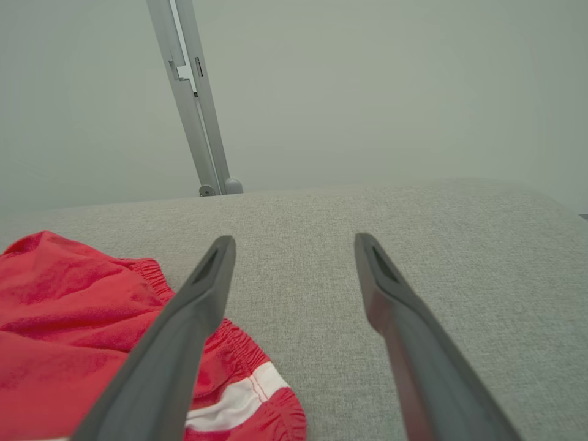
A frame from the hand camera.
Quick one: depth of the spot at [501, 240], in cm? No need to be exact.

approximately 28 centimeters

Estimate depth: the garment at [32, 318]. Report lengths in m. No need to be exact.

approximately 0.17 meters

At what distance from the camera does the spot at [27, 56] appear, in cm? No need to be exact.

approximately 55 centimeters

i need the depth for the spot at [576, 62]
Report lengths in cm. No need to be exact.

approximately 57 centimeters

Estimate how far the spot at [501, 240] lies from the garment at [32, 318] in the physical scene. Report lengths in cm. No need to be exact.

approximately 36 centimeters

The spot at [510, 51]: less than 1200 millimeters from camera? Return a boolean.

true

